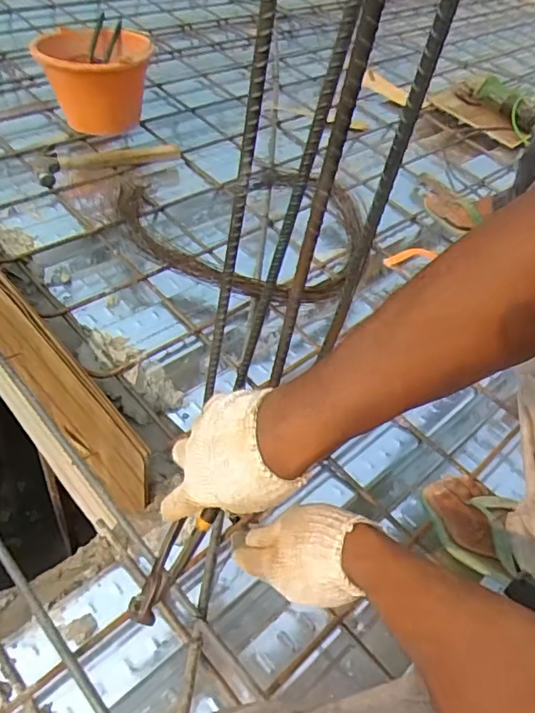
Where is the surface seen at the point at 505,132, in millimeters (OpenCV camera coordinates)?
(691, -650, 1568)

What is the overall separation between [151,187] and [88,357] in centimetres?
47.6

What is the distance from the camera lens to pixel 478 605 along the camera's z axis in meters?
0.33

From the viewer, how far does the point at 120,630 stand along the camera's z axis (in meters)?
0.58

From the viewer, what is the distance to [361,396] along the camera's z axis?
13.46 inches

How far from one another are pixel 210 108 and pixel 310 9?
4.075 feet

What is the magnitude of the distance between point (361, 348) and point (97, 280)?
0.81 m

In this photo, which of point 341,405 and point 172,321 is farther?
point 172,321

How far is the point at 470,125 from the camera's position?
5.218ft

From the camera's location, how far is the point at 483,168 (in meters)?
1.43

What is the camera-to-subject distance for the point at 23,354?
0.94 metres

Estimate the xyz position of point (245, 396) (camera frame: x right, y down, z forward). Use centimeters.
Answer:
(-1.7, 3.1, 42.1)

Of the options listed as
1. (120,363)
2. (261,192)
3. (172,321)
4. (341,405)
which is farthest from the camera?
(261,192)

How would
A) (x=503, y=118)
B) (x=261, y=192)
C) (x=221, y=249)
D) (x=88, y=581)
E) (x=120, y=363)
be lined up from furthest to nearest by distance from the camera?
1. (x=503, y=118)
2. (x=261, y=192)
3. (x=221, y=249)
4. (x=120, y=363)
5. (x=88, y=581)

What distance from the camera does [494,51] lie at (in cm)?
206.8

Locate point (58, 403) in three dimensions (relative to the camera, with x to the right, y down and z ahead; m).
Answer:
(-0.344, 0.077, 0.890)

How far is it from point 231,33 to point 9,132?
110.4cm

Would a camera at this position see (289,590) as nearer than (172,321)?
Yes

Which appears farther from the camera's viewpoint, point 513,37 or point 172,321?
point 513,37

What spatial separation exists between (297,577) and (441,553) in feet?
1.18

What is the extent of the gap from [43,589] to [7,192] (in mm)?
906

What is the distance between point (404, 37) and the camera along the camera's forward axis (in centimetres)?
206.5

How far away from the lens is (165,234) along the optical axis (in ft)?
3.52
